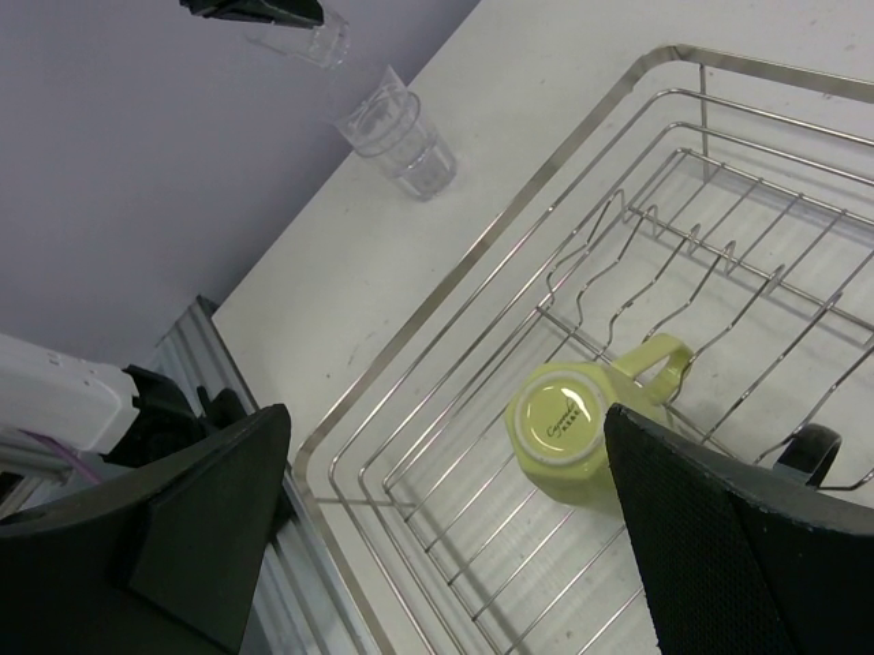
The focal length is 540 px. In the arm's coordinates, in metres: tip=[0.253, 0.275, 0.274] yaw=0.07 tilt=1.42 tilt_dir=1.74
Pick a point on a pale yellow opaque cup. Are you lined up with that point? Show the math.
Pale yellow opaque cup: at (553, 419)
Spot straight below the gripper: (592, 497)
Offset right in the image ≈ -0.010 m
Offset up in the image ≈ 0.036 m
Image right, in the arm's axes = (cos(yaw), sin(yaw)) = (cos(0.07), sin(0.07)) = (0.998, 0.070)
Image up, in the arm's axes = (-sin(yaw), cos(yaw)) = (-0.070, 0.998)
Move = offset right × image right + offset up × image up = -0.010 × (0.998, 0.070) + 0.036 × (-0.070, 0.998) = (-0.013, 0.035) m
New position = tip + move = (0.253, 0.275) + (-0.013, 0.035) = (0.240, 0.310) m
Length of the move = √((-0.013)² + 0.035²) = 0.037 m
Lined up (within 0.02 m)? 0.037 ≥ 0.02, so no
